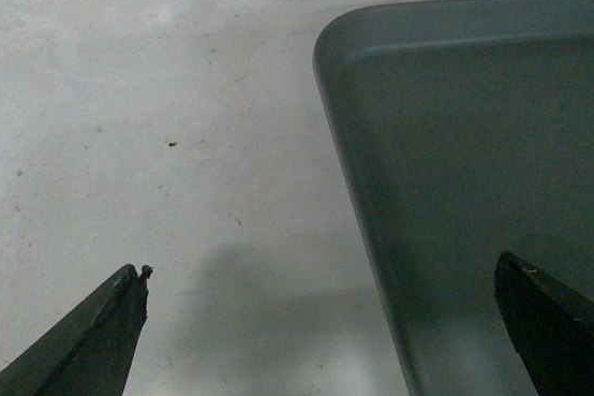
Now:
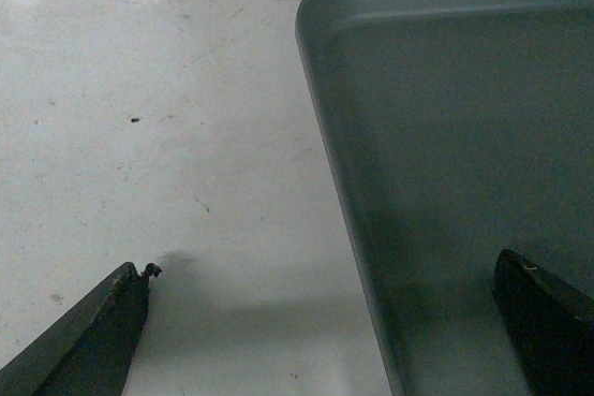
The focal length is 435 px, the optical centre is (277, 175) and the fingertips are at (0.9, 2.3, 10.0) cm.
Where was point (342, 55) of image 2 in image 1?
[356, 83]
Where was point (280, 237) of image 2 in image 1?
[303, 246]
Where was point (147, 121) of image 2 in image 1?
[183, 145]
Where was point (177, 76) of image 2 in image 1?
[207, 105]
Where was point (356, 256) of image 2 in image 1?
[371, 260]
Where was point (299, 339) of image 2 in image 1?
[322, 333]
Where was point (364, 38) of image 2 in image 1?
[375, 68]
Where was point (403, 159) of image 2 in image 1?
[412, 174]
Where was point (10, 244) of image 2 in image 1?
[69, 254]
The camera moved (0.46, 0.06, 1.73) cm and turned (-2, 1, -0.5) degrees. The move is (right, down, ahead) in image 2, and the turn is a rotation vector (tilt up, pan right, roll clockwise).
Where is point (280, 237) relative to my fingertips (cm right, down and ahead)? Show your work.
Match in image 1: (303, 246)
Lens distortion: small
With the camera's turn undone = (303, 246) rotated by (2, -1, 0.5) degrees = (295, 231)
Shift in x = 295 - 280 = 15 px
Pixels from centre = 295 - 277 = 18 px
Depth = (focal length * move right - pixels from centre * move ahead) / shift = (435 * 0.46 - 18 * 1.73) / 15 = (200.1 - 31.14) / 15 = 168.96 / 15 = 11.3 cm
Right of the camera = (x - centre x) * depth / focal length = (280 - 277) * 11.3 / 435 = 0.1 cm
Down from the camera = (y - centre y) * depth / focal length = (237 - 175) * 11.3 / 435 = 1.6 cm
From the fingertips = (right, down, depth) - fingertips = (0.1, 1.6, 11.3) - (0.9, 2.3, 10.0) = (-0.8, -0.7, 1.3) cm
Would the fingertips close on that exact spot? maybe
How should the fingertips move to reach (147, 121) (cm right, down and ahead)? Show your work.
Match in image 1: (183, 145)
Lens distortion: small
With the camera's turn undone = (183, 145) rotated by (2, -1, 0.5) degrees = (175, 129)
Shift in x = 175 - 147 = 28 px
Pixels from centre = 175 - 277 = -102 px
Depth = (focal length * move right - pixels from centre * move ahead) / shift = (435 * 0.46 - (-102) * 1.73) / 28 = (200.1 - (-176.46)) / 28 = 376.56 / 28 = 13.4 cm
Right of the camera = (x - centre x) * depth / focal length = (147 - 277) * 13.4 / 435 = -4.0 cm
Down from the camera = (y - centre y) * depth / focal length = (121 - 175) * 13.4 / 435 = -1.7 cm
From the fingertips = (right, down, depth) - fingertips = (-4.0, -1.7, 13.4) - (0.9, 2.3, 10.0) = (-4.9, -4.0, 3.4) cm
Would the fingertips close on that exact spot? no
